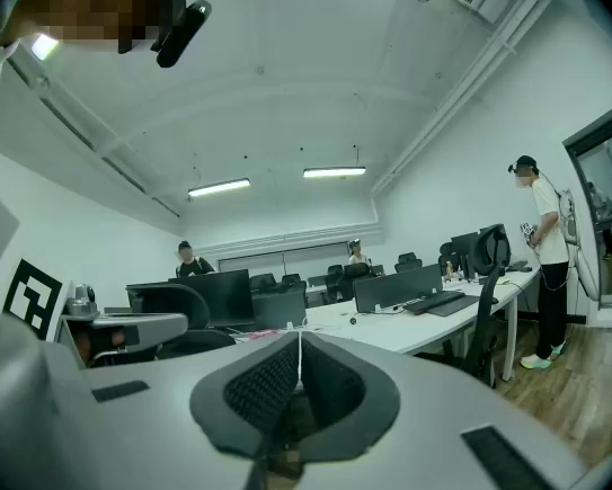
Input: Judging from the image, how far is point (x=153, y=249) from point (x=267, y=122)?
[A] 12.46 m
[B] 3.34 m
[C] 6.45 m
[D] 1.73 m
Output: [B] 3.34 m
Input: Does point (x=371, y=183) sit beyond the 1.9 m mark from the camera?
[A] No
[B] Yes
Output: [B] Yes
Input: Give an estimate of the distance between point (x=244, y=239) and point (x=371, y=183).
[A] 3.59 m
[B] 5.79 m
Output: [A] 3.59 m
Input: camera distance: point (x=361, y=213) less than point (x=153, y=249)?
[A] No
[B] Yes
Output: [A] No
Input: Depth to point (x=267, y=122), please.
[A] 3.47 m
[B] 2.32 m
Output: [B] 2.32 m
Input: How much distance separates the camera from point (x=262, y=190)?
[A] 4.00 m
[B] 8.57 m
[C] 18.39 m
[D] 1.86 m
Output: [A] 4.00 m
Input: Can you tell how far point (x=213, y=232) is from the camera?
[A] 2.59 m
[B] 3.94 m
[C] 1.70 m
Output: [B] 3.94 m
